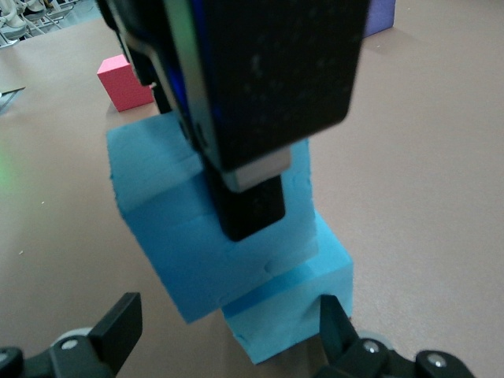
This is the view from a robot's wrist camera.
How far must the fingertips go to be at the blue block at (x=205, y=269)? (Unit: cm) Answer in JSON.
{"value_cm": 6.5}
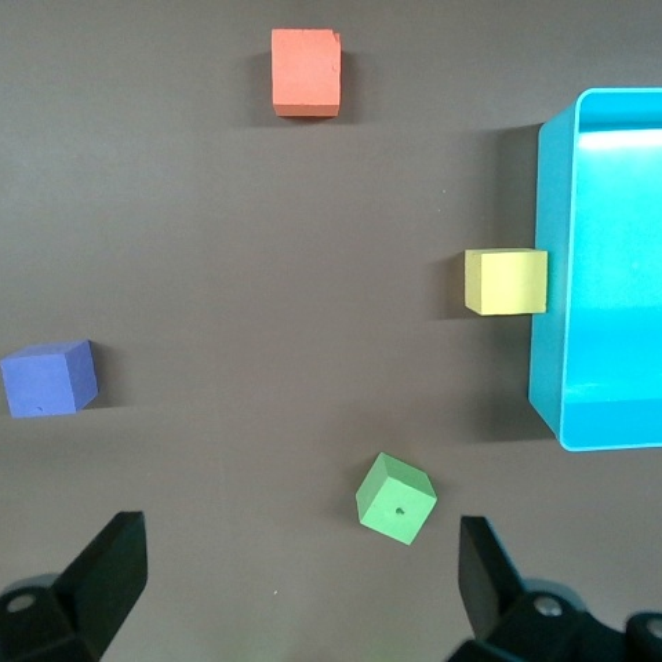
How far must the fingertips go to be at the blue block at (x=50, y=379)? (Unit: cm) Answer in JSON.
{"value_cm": 43.3}
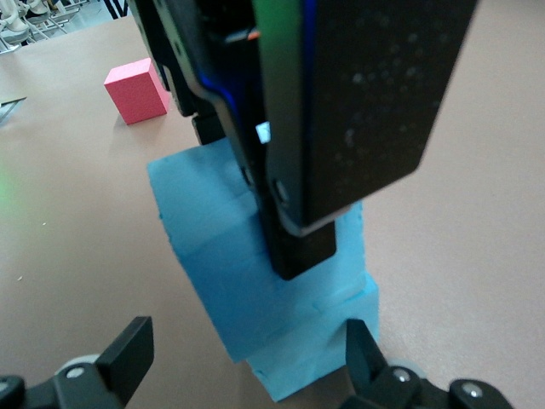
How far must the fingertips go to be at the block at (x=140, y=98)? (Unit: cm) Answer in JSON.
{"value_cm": 36.0}
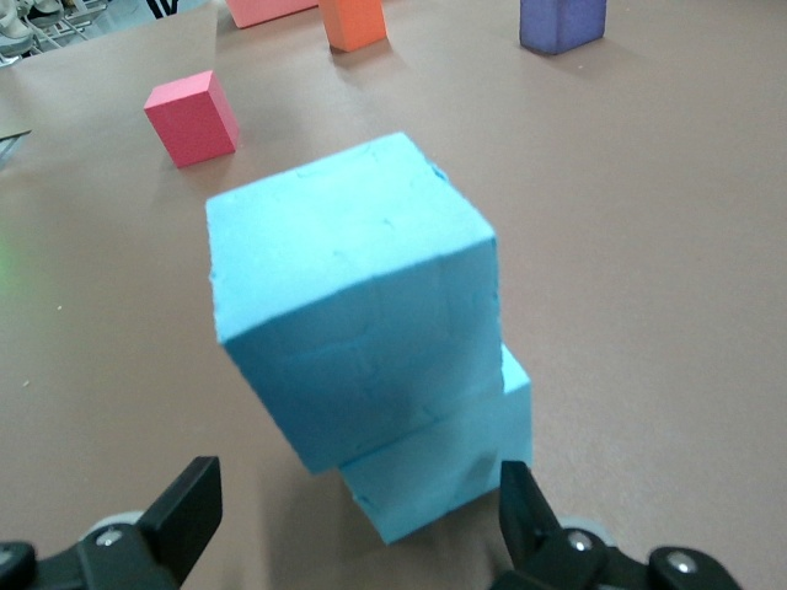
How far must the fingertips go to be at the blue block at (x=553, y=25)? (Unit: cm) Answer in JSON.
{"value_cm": 43.9}
